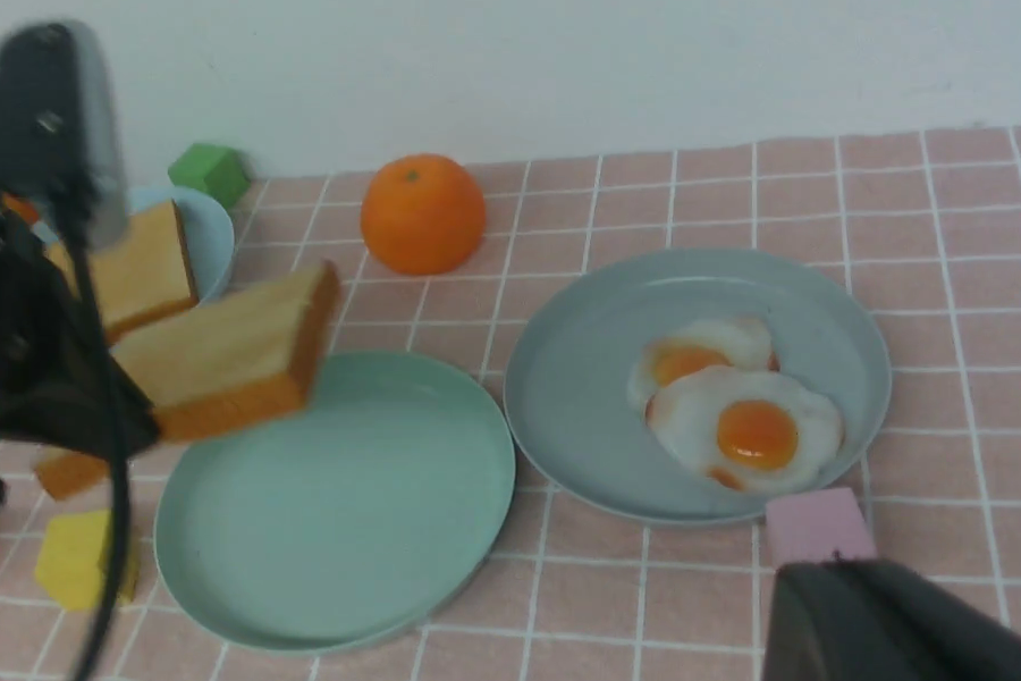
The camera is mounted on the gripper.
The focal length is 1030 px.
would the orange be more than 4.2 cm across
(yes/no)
yes
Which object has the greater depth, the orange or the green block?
Looks like the green block.
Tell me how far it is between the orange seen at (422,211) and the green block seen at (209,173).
Looks like 19.9 cm.
